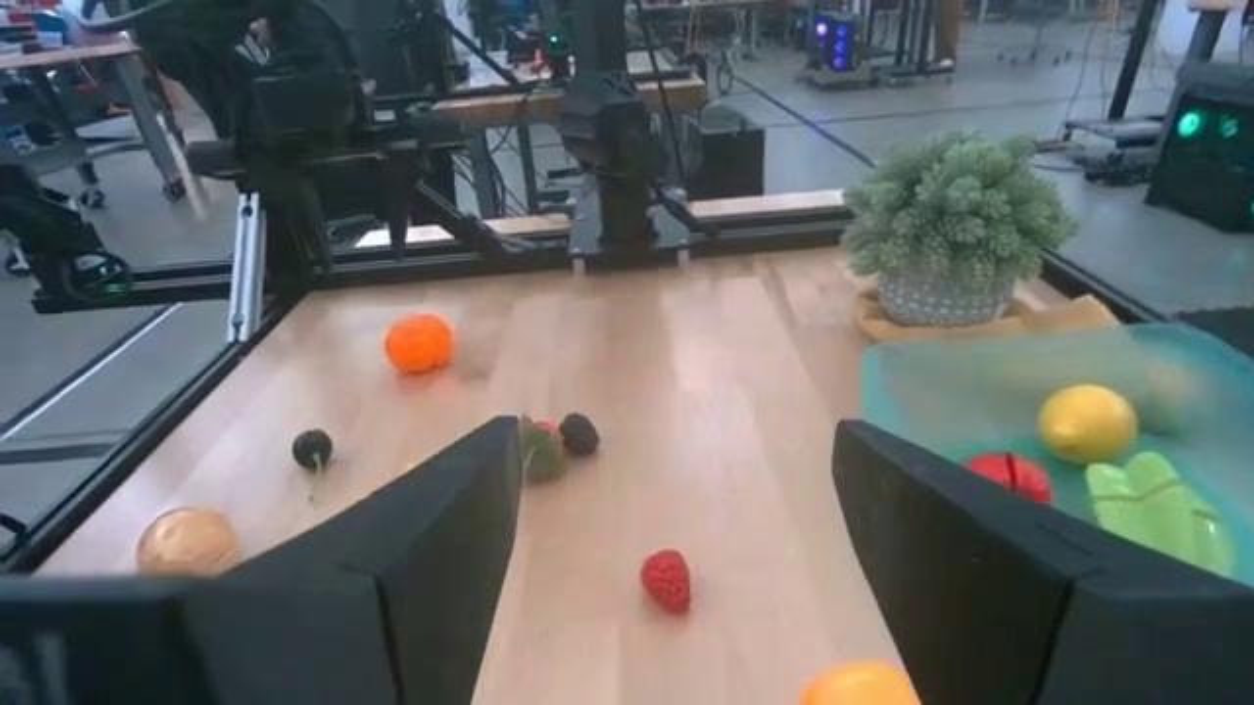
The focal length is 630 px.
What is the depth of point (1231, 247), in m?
2.671
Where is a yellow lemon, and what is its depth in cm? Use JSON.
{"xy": [1086, 422], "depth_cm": 33.5}
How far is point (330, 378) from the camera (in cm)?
51.3
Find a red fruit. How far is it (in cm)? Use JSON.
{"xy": [663, 570], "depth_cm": 29.8}
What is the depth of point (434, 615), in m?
0.069
